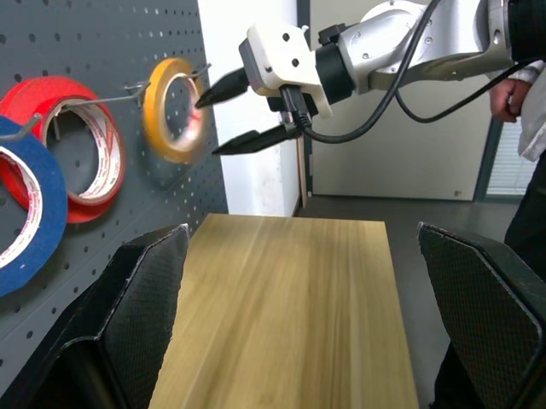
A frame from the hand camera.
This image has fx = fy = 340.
<question>From the camera's viewpoint, is the point at (490,328) closer in than the point at (385,365)?</question>
<answer>yes</answer>
<question>Am I right that the point at (489,390) is closer to the camera than the point at (351,61), or not?</question>
<answer>yes</answer>
<question>is the point at (372,25) nearer to camera compared to the point at (265,278)</question>
<answer>yes</answer>
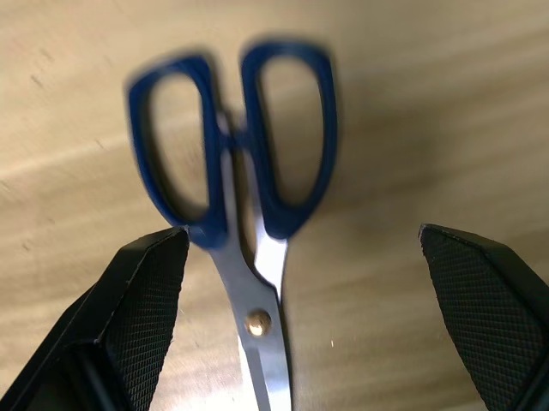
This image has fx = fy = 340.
<question>Am I right that the point at (389,58) is closer to the camera than the point at (168,316), or not?</question>
<answer>no</answer>
